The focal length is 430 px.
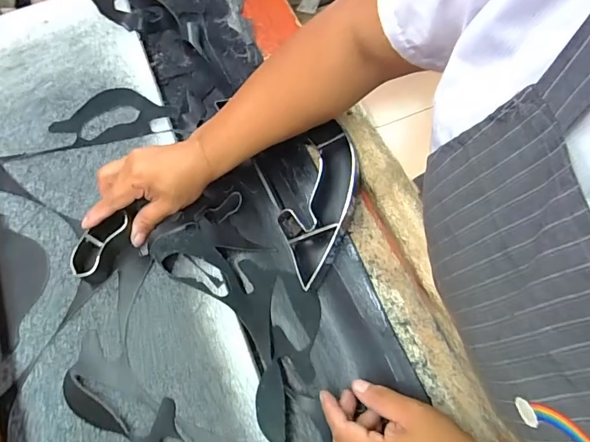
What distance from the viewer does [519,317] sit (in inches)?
9.29

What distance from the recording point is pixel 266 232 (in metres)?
0.509

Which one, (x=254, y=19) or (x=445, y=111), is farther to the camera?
(x=254, y=19)

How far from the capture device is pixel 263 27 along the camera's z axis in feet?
1.992

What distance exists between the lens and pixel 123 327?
0.441 meters

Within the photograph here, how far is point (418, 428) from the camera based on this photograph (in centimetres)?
35.2

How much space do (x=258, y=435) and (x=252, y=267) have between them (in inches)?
6.79

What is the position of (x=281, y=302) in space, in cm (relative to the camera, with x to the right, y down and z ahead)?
(-1.5, 9.2, 48.4)

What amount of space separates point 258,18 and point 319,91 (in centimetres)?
26.2

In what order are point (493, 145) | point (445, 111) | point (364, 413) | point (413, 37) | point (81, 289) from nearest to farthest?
point (493, 145), point (445, 111), point (413, 37), point (364, 413), point (81, 289)

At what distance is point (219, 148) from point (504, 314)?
304 millimetres

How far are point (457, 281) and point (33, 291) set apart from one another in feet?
1.396

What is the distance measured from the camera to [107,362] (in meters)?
0.426

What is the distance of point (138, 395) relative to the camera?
41.5 centimetres

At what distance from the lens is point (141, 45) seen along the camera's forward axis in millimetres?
600

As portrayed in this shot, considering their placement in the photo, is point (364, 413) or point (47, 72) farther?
point (47, 72)

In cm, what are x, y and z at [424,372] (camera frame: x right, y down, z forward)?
(12.9, 15.1, 42.9)

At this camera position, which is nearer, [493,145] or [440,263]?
[493,145]

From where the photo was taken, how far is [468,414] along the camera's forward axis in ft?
1.345

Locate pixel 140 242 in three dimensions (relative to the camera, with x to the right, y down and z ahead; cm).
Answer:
(-16.5, 2.3, 46.3)

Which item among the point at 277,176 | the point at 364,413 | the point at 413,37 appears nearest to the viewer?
the point at 413,37

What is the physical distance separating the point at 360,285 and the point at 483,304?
0.198m

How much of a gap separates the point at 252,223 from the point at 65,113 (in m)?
0.277
